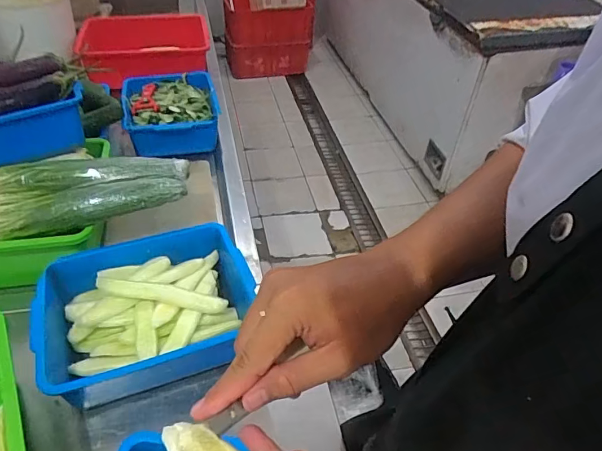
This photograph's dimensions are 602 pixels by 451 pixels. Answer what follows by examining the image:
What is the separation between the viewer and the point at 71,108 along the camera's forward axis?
0.724 metres

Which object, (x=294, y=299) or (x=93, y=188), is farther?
(x=93, y=188)

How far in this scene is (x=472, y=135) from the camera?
7.015 ft

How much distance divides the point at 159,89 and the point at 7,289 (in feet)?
2.085

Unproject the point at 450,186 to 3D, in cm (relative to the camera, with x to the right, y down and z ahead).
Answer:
(73.3, -19.4, 224.2)

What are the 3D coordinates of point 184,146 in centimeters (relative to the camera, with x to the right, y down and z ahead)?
(-28.5, -19.4, 106.0)

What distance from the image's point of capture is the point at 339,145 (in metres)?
2.784

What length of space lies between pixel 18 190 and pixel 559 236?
2.401ft

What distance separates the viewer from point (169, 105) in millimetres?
1112

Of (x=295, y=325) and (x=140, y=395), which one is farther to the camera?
(x=140, y=395)

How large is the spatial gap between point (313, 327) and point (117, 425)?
17.52 inches

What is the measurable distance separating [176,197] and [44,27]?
2.510 feet

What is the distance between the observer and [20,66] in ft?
2.458

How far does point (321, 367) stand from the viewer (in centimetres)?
29.0

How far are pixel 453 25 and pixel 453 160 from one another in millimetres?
638

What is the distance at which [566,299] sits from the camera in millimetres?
216

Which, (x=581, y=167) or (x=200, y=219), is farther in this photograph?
(x=200, y=219)

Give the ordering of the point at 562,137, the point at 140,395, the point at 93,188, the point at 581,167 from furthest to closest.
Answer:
the point at 93,188 > the point at 140,395 > the point at 562,137 > the point at 581,167

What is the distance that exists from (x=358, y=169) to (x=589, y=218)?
2.488m

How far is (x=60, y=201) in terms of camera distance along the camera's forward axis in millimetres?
672

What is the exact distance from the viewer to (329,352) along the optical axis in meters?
0.290

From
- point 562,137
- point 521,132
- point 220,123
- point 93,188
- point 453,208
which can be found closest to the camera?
point 562,137

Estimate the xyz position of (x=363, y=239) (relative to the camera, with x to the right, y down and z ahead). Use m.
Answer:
(0.300, 0.071, 2.194)
